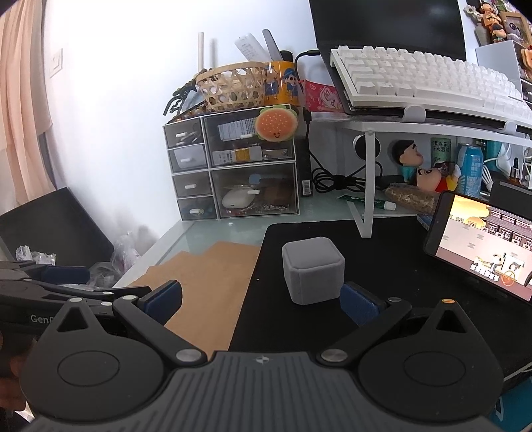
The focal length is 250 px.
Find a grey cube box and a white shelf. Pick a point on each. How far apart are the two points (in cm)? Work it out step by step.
Grey cube box: pixel (313, 269), depth ≈ 19.8 cm
White shelf: pixel (415, 127), depth ≈ 23.1 cm
Difference across the image ≈ 20.3 cm
Depth difference = 23.1 − 19.8 = 3.3 cm
Straight-line distance = √(difference across the image² + depth difference²) = √(20.3² + 3.3²) = 20.6 cm
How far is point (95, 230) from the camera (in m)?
0.69
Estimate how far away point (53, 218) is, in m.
0.54
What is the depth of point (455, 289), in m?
0.18
